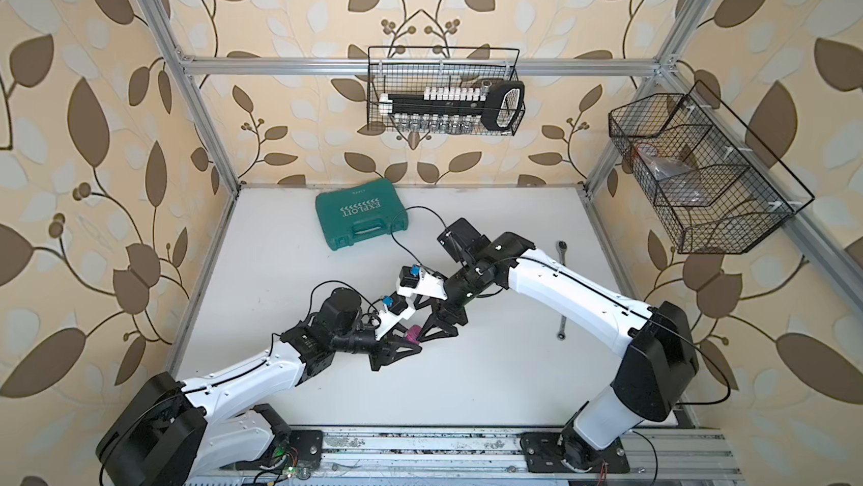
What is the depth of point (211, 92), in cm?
102.2
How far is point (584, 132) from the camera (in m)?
1.087
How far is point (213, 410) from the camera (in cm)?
44.9
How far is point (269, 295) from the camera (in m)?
0.983
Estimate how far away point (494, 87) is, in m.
0.824
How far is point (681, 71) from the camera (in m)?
0.893
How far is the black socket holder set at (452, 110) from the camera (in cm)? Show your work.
Opposite edges: (451, 86), (454, 134)
Actual span ≈ 11.5 cm
Span in pixels = √((454 − 451)² + (134 − 86)²) = 48 px
Focal length ≈ 370 px
Depth = focal length × actual span / span in pixels = 370 × 11.5 / 48 = 88.6 cm
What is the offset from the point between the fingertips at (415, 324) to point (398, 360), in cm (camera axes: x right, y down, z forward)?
-3.6, 6.4, -2.2
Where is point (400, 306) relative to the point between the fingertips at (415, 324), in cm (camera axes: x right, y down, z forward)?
-3.4, -5.4, -7.9
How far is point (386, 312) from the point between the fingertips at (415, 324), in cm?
10.4
